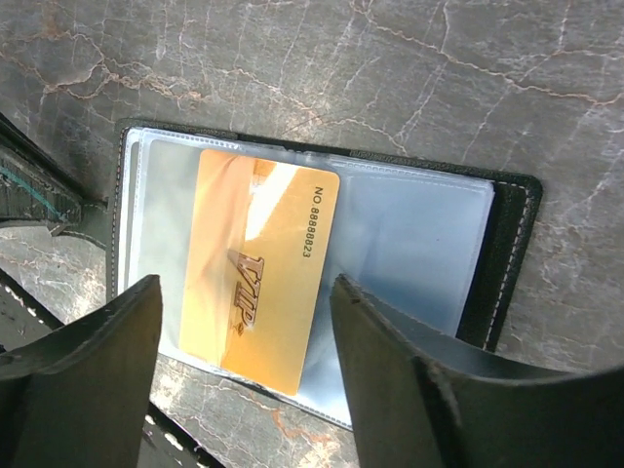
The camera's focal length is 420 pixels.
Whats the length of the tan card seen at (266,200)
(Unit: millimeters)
83mm.
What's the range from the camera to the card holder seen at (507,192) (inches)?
5.0in.
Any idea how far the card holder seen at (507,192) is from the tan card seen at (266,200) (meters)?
0.076m.
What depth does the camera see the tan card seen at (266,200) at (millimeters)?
149mm.
